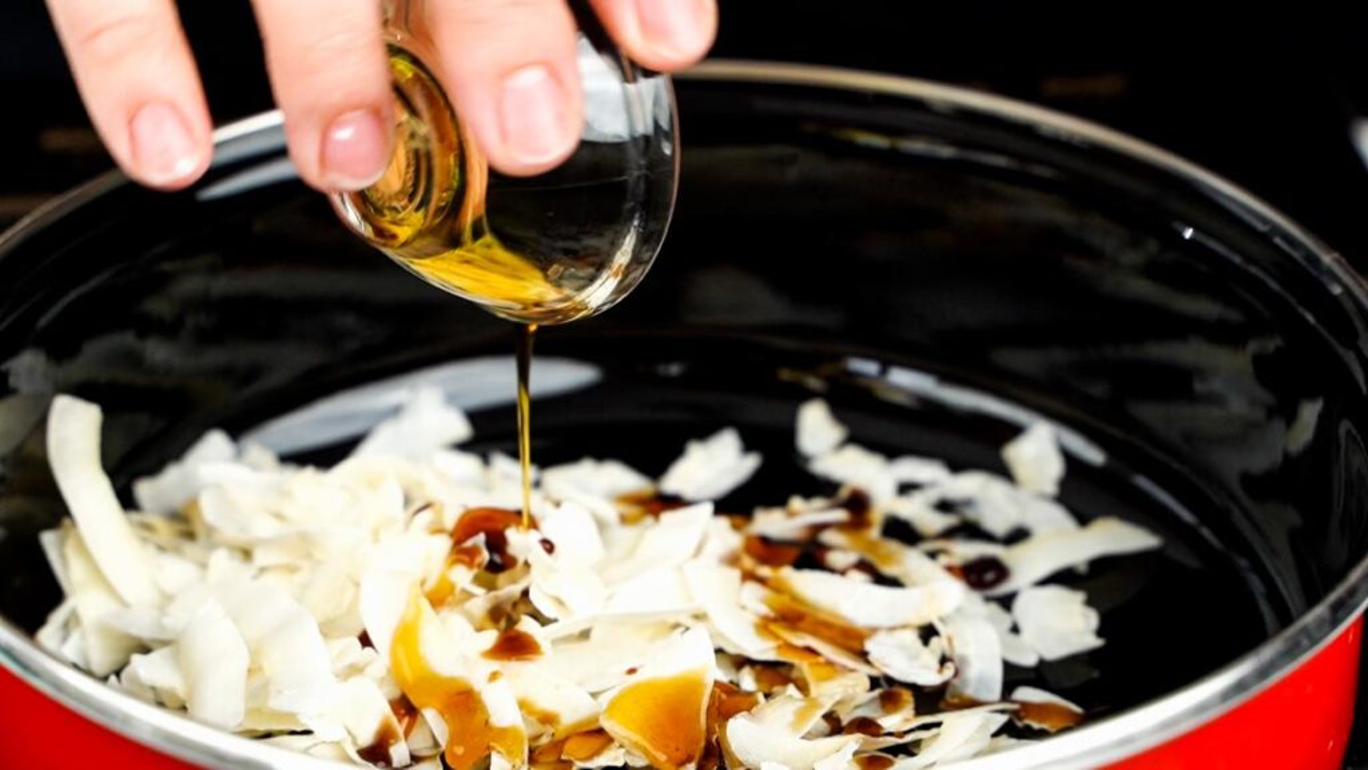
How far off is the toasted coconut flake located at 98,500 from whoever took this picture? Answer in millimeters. 362 mm
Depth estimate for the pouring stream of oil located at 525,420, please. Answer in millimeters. 355 mm
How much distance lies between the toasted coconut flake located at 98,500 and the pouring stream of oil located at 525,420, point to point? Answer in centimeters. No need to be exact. 6 cm
